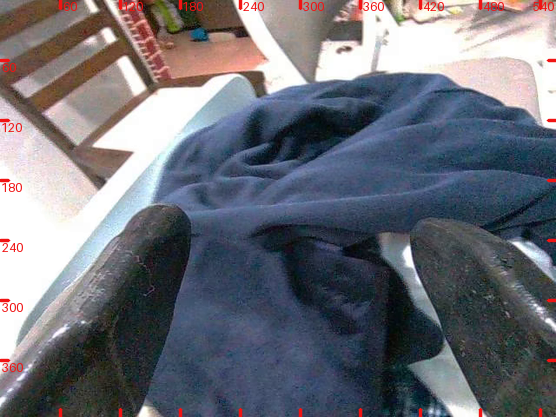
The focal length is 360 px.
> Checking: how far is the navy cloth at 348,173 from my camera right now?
6.7 inches
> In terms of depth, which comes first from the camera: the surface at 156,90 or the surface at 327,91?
the surface at 327,91
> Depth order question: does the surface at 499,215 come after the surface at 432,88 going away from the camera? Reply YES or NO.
NO
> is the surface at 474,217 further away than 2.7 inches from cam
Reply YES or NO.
YES
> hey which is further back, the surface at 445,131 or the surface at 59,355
the surface at 445,131
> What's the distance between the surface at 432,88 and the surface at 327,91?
3.0 inches
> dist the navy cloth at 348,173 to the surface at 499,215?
2.8 inches
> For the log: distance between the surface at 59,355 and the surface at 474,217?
6.4 inches
